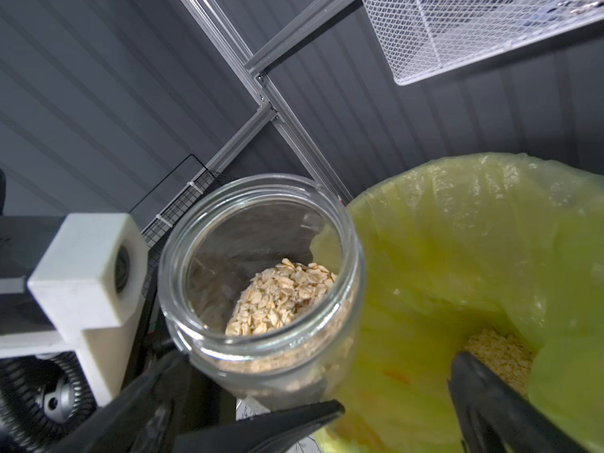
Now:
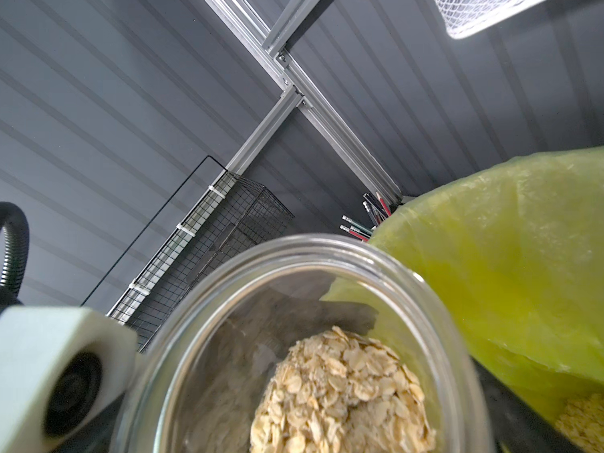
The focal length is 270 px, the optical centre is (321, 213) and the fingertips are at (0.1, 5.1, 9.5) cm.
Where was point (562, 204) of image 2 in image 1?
[457, 188]
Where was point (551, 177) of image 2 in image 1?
[451, 171]
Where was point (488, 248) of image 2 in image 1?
[417, 219]
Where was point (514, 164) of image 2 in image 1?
[432, 164]
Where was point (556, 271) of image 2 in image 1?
[457, 233]
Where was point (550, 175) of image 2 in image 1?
[451, 170]
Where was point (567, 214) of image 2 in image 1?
[463, 195]
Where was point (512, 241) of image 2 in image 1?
[431, 213]
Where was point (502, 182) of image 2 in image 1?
[425, 174]
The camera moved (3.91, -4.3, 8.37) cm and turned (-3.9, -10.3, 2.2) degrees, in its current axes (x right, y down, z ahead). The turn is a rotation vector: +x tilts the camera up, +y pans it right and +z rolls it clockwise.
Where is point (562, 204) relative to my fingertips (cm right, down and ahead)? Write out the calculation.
In image 1: (457, 188)
Lens distortion: small
Corrected for the turn = (457, 188) rotated by (3.9, 10.3, -2.2) degrees = (525, 158)
Disparity in y = 158 - 204 = -46 px
Pixels from centre = 158 - 213 = -55 px
Depth = (focal length · move down - pixels from centre · move ahead) / disparity = (270 · (-4.3) - (-55) · 8.37) / (-46) = (-1161 - (-460.35)) / (-46) = -700.65 / (-46) = 15.2 cm
Right of the camera = (x - centre x) · depth / focal length = (562 - 321) · 15.2 / 270 = 13.6 cm
Down from the camera = (y - centre y) · depth / focal length = (204 - 213) · 15.2 / 270 = -0.5 cm
From the fingertips = (right, down, depth) - fingertips = (13.6, -0.5, 15.2) - (0.1, 5.1, 9.5) = (13.5, -5.6, 5.7) cm
If I closed now, would that point be between the fingertips? no
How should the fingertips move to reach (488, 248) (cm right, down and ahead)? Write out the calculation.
In image 1: (417, 219)
Lens distortion: small
Corrected for the turn = (417, 219) rotated by (3.9, 10.3, -2.2) degrees = (476, 195)
Disparity in y = 195 - 248 = -53 px
Pixels from centre = 195 - 213 = -18 px
Depth = (focal length · move down - pixels from centre · move ahead) / disparity = (270 · (-4.3) - (-18) · 8.37) / (-53) = (-1161 - (-150.66)) / (-53) = -1010.34 / (-53) = 19.1 cm
Right of the camera ≈ 11.9 cm
Down from the camera ≈ 2.3 cm
From the fingertips = (right, down, depth) - fingertips = (11.9, 2.3, 19.1) - (0.1, 5.1, 9.5) = (11.8, -2.8, 9.6) cm
If I closed now, would that point be between the fingertips? no
